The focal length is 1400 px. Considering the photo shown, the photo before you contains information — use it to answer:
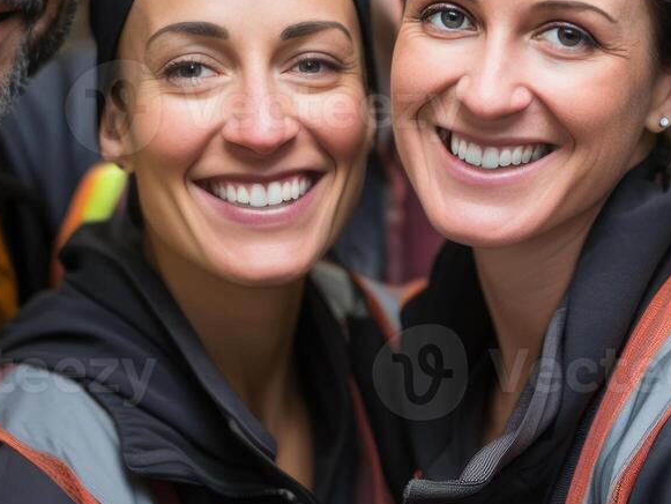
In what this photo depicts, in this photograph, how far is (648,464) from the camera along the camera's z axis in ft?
4.77

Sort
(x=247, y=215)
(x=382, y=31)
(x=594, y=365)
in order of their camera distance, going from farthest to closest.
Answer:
(x=382, y=31) > (x=247, y=215) > (x=594, y=365)

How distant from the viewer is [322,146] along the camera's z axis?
188 cm

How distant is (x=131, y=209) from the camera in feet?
6.76

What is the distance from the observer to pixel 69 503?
166cm

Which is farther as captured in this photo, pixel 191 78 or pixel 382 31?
pixel 382 31

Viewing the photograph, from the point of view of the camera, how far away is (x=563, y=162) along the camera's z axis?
5.47 ft

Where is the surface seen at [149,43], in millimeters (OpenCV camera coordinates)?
(-245, -278, 1883)

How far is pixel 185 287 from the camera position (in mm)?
1965

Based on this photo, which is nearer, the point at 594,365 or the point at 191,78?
the point at 594,365

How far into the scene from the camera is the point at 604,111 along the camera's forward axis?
1.65 meters

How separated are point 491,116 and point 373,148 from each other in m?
0.98

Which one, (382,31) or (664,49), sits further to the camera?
(382,31)

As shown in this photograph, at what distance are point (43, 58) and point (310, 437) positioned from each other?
69 centimetres

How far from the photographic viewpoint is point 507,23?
1641mm

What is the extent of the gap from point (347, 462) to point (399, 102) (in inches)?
22.7

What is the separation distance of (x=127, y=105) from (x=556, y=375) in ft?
2.35

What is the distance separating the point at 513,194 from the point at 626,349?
0.23 meters

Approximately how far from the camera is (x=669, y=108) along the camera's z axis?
174 cm

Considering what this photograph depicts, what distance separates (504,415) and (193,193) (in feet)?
1.66

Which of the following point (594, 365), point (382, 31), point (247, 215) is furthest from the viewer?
point (382, 31)

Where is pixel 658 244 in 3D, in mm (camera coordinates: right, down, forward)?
(383, -8, 1633)

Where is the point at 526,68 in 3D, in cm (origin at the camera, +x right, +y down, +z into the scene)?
(23, -22, 164)
